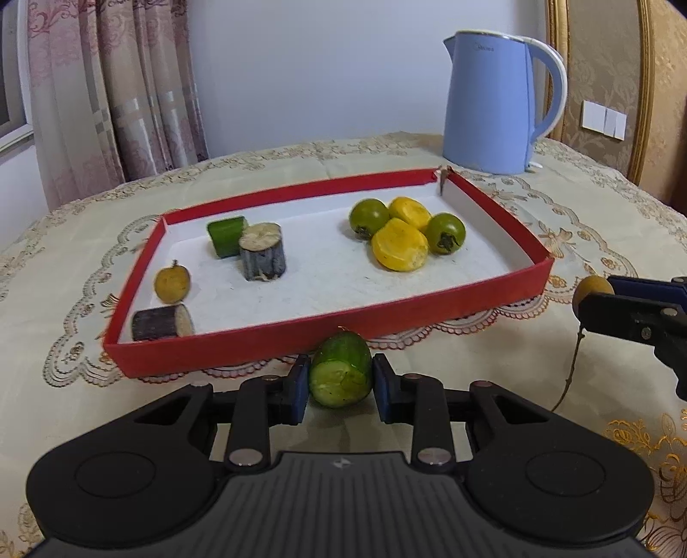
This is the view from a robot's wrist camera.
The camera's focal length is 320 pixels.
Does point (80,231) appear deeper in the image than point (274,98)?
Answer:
No
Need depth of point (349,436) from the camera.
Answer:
14.9 cm
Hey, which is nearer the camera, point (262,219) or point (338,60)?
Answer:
Point (262,219)
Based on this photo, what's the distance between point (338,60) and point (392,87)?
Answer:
22.0 cm
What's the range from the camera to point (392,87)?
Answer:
100.1 cm
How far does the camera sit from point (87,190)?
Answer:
64.0 cm
